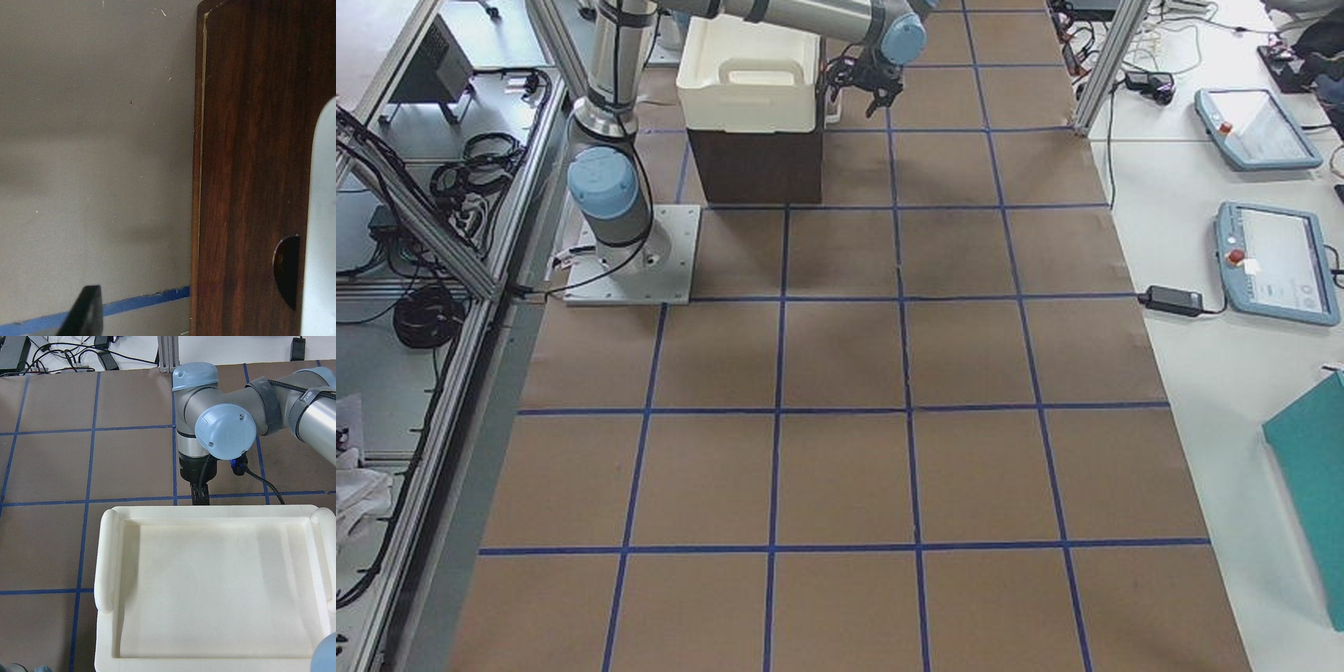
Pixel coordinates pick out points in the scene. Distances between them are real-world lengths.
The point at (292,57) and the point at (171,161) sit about twelve centimetres from each other.
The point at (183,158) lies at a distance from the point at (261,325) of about thirteen centimetres.
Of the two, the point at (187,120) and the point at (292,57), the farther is the point at (187,120).
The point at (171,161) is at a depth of twenty-six centimetres.
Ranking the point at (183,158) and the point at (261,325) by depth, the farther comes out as the point at (183,158).
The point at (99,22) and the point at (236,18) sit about nine centimetres from each other.
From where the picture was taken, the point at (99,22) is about twenty-two centimetres away.
